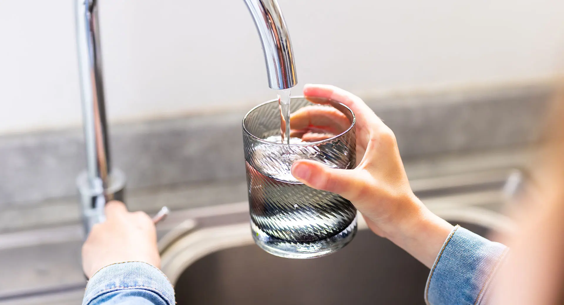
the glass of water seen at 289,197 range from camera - 45.8 cm
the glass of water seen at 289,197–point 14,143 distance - 28.5 cm
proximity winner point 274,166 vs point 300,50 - Point 274,166
